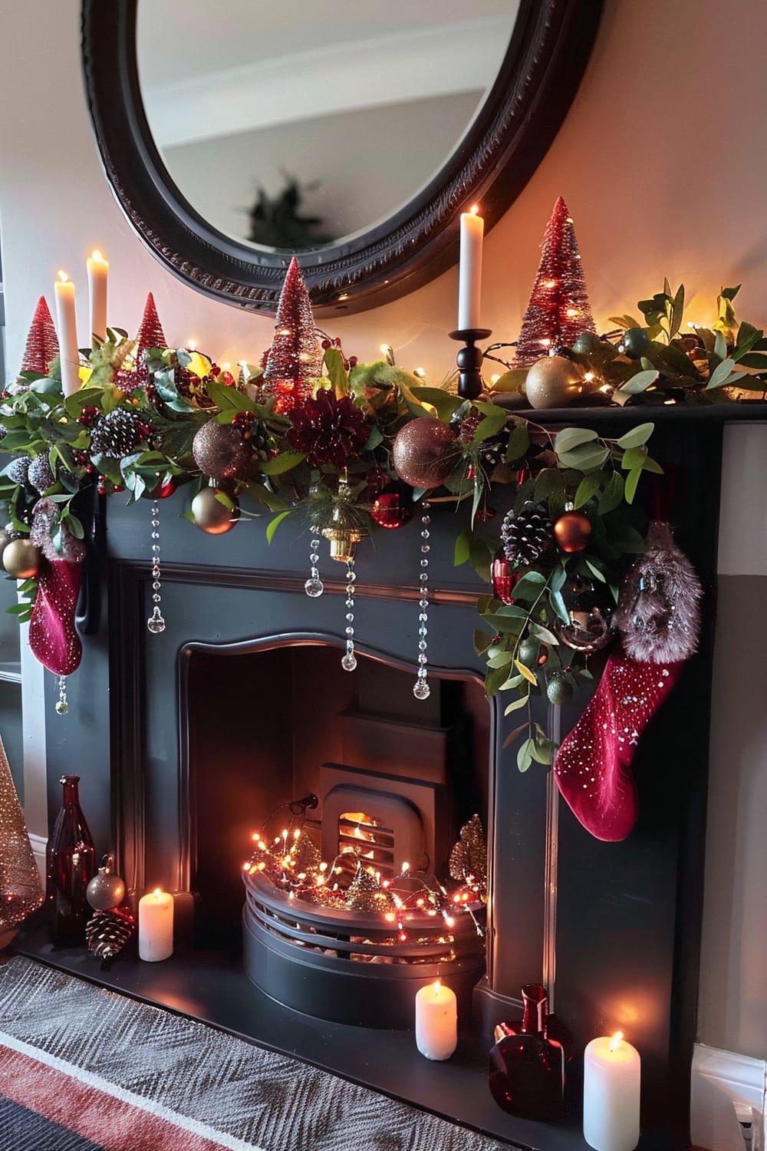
the white pillar candle at [469, 271] depth from viewpoint ... 169 centimetres
the red glass bottle at [69, 868] → the white pillar candle at [469, 271] length ... 132 centimetres
depth of the copper bauble at [426, 453] ... 165 centimetres
